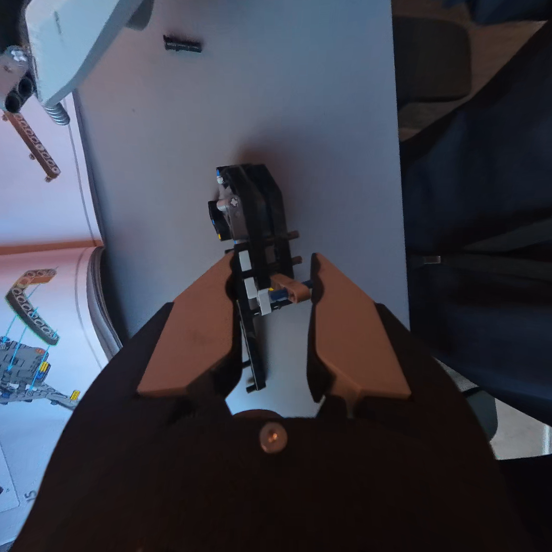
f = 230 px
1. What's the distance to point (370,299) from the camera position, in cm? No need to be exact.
9
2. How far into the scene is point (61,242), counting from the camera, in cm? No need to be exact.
15
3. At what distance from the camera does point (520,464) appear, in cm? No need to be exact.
23
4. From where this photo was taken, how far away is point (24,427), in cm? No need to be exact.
15
